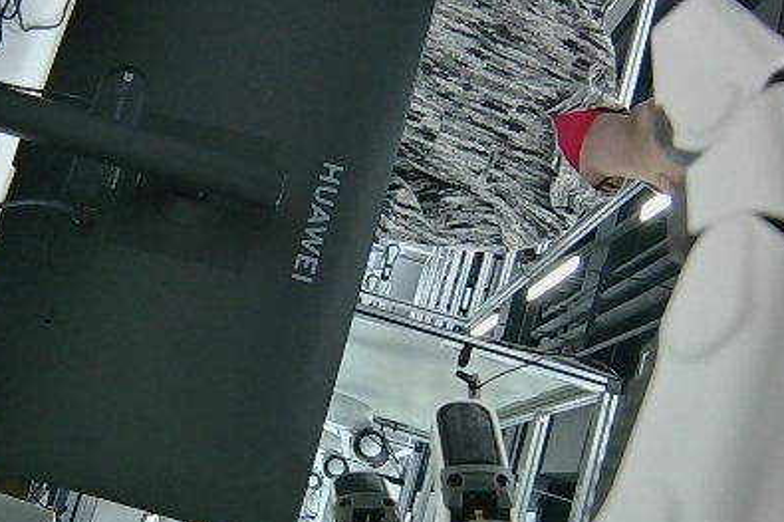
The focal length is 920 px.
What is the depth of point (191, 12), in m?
0.82
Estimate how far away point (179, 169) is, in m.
0.70
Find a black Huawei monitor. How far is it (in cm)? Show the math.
Location: (147, 354)
Edges: (17, 163), (364, 258)
Apparent span = √((364 - 17)² + (258 - 163)²) = 360 px
True span ≈ 31.4 cm
Distance from the camera = focal length · true span / apparent span = 920 · 31.4 / 360 = 80.2 cm
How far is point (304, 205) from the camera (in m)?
0.77
